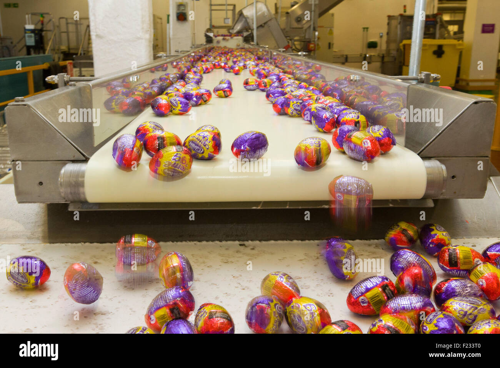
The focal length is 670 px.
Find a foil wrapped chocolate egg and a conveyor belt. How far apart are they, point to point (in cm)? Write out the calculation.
Foil wrapped chocolate egg: at (409, 306), depth ≈ 70.3 cm
Conveyor belt: at (247, 184), depth ≈ 86.8 cm
Difference in the image plane ≈ 21.3 cm
Depth difference = 86.8 − 70.3 = 16.5 cm
Total distance = √(difference in the image plane² + depth difference²) = √(21.3² + 16.5²) = 26.9 cm
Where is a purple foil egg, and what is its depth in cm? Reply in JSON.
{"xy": [455, 290], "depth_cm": 73.8}
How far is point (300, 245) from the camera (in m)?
0.92
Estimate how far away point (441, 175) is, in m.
0.88
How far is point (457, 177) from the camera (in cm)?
90.1
